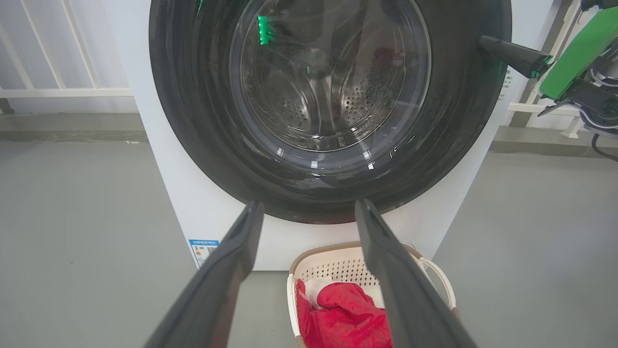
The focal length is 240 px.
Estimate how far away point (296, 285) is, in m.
0.50
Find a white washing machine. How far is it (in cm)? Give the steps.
Location: (368, 108)
Edges: (147, 135), (494, 135)
Size in the image = 494 - 147 = 347 px
Actual size ≈ 57.4 cm
Distance = focal length × actual size / size in the image = 240 × 57.4 / 347 = 39.7 cm
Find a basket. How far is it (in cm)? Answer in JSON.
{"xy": [335, 261], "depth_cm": 53.9}
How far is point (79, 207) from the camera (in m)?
0.71
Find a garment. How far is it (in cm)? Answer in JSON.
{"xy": [342, 324], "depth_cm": 46.4}
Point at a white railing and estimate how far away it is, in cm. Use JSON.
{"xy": [97, 91], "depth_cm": 104.5}
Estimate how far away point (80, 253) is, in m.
0.59
